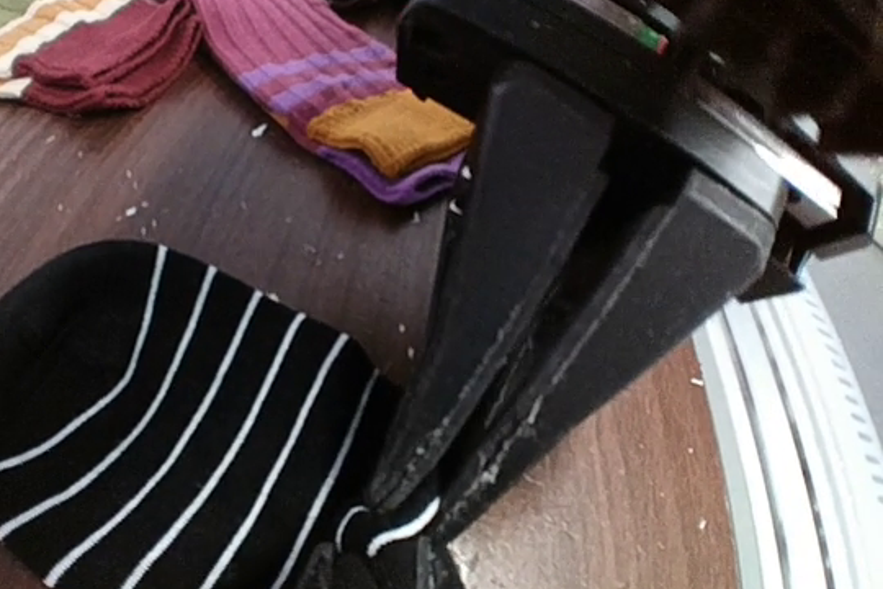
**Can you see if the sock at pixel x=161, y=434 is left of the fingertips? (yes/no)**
yes

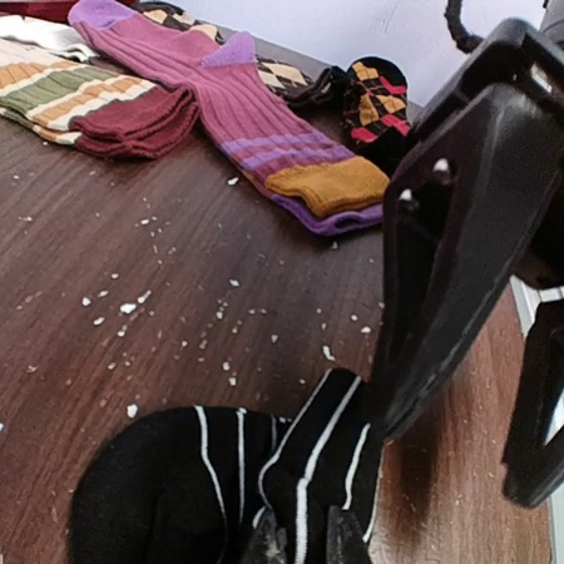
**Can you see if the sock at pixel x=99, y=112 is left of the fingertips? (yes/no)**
yes

